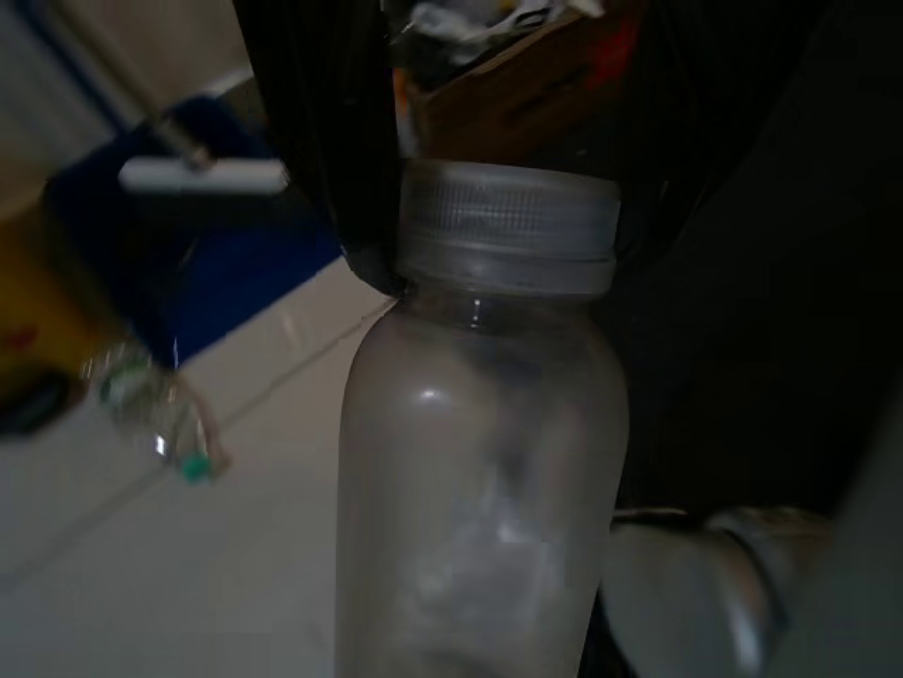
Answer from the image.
Someone behind the camera is looking at the white cap near (500, 229). Which way should they turn their head to see the bottle near (151, 406), left or right?

left

Would pulling the bottle near (151, 406) to the left bring it closer to the centre of the photo?

no

If the items were listed from top to bottom as they appear in the image, would the bottle near (151, 406) come before the white cap near (500, 229)?

no

